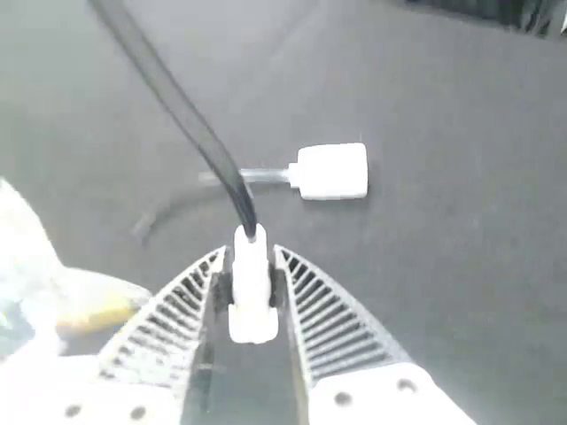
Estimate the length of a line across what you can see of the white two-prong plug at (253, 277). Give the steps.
Real span ≈ 3.2 cm
Endpoints: (253, 241), (253, 343)
Apparent span = 343 - 241 = 102 px
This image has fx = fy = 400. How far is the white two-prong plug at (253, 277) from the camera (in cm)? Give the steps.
Distance from the camera = focal length × real span / apparent span = 400 × 3.2 / 102 = 12.5 cm
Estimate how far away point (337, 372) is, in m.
0.08
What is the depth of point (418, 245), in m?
0.27
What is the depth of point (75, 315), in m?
0.28
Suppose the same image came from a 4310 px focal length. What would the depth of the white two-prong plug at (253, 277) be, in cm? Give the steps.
Distance from the camera = focal length × real span / apparent span = 4310 × 3.2 / 102 = 135.2 cm
